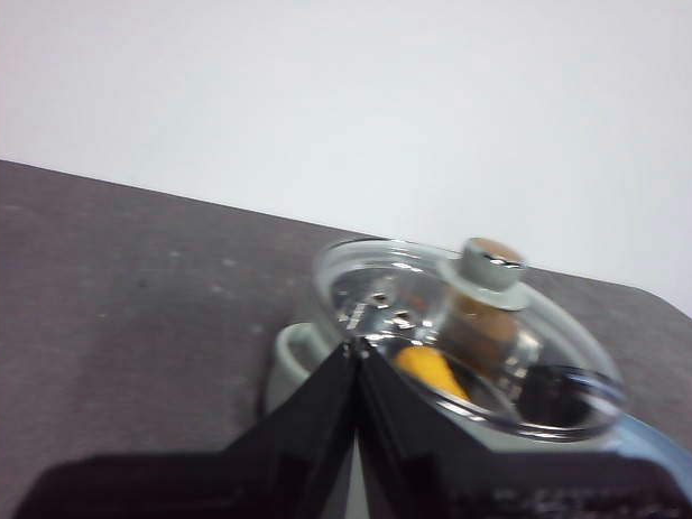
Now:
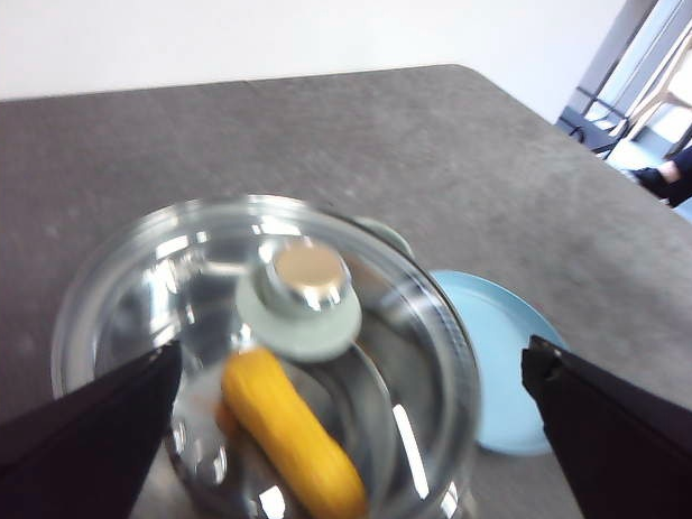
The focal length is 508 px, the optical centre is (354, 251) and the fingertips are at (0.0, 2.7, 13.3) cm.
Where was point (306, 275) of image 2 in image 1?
[493, 249]
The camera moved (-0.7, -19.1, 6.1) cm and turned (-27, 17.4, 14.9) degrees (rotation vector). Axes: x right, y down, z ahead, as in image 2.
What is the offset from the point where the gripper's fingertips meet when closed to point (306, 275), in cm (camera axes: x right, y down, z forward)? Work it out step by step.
In image 1: (493, 249)
Lens distortion: small
Corrected for the turn = (493, 249) rotated by (27, -17.4, -14.9) degrees = (302, -25)
Parallax in y = -25 - 275 = -300 px
Pixels from centre = -25 - 251 = -276 px
Depth = (focal length * move down - pixels from centre * move ahead) / parallax = (508 * (-19.1) - (-276) * 6.1) / (-300) = (-9702.8 - (-1683.6)) / (-300) = -8019.2 / (-300) = 26.7 cm
Right of the camera = (x - centre x) * depth / focal length = (306 - 354) * 26.7 / 508 = -2.5 cm
Down from the camera = (y - centre y) * depth / focal length = (275 - 251) * 26.7 / 508 = 1.3 cm
From the fingertips = (right, down, depth) - fingertips = (-2.5, 1.3, 26.7) - (0.0, 2.7, 13.3) = (-2.5, -1.4, 13.4) cm
Between the fingers? no
